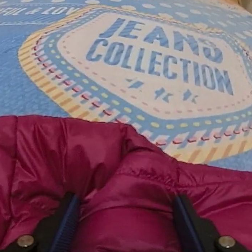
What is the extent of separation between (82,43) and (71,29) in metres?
0.046

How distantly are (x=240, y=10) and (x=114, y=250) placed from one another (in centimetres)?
89.5

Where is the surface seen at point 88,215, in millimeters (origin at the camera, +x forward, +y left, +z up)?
(99, 18, -43)

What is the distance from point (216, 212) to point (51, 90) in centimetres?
15.1

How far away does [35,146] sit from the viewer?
4.17 inches

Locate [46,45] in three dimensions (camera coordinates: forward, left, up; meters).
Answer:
(0.227, 0.089, 0.092)

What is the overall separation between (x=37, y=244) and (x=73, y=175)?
0.046 metres

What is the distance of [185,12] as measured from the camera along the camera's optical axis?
0.431 m

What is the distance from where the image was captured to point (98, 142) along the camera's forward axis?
0.114 meters

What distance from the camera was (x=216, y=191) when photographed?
0.114m

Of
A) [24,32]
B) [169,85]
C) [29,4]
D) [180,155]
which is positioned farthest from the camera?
[29,4]

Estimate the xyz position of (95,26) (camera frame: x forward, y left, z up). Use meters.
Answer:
(0.283, 0.042, 0.140)

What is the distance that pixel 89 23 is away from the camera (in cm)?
29.0

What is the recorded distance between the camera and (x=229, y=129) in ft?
0.578

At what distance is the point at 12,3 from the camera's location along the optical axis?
363 millimetres

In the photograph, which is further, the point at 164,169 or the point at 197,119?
the point at 197,119

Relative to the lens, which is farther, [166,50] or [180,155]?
[166,50]

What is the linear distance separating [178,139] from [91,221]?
9.0 cm

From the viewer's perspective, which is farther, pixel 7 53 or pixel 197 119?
pixel 7 53

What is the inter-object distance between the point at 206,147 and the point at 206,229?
9.0 centimetres

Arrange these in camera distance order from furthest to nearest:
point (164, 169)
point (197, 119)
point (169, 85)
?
point (169, 85), point (197, 119), point (164, 169)

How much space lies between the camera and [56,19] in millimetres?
292

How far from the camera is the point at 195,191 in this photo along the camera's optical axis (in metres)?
0.113
